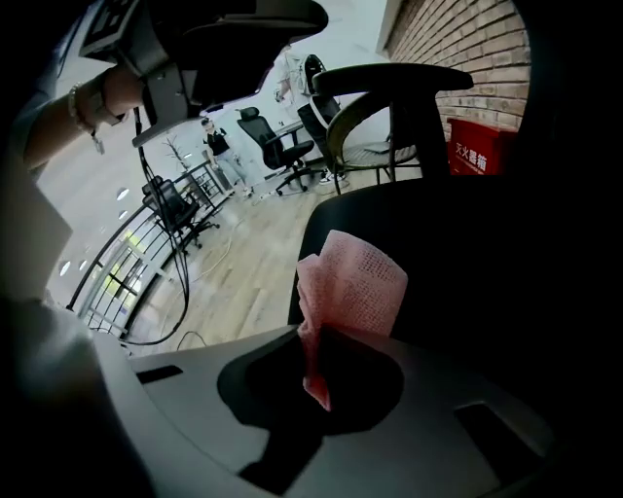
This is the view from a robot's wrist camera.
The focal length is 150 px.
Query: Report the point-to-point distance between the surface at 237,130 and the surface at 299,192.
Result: 2.21 m
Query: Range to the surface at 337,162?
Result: 0.66 m
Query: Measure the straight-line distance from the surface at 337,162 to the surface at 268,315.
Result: 0.83 m
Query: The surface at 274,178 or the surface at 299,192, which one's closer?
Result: The surface at 299,192
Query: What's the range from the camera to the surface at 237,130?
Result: 2.23 m
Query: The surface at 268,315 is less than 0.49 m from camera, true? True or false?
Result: False
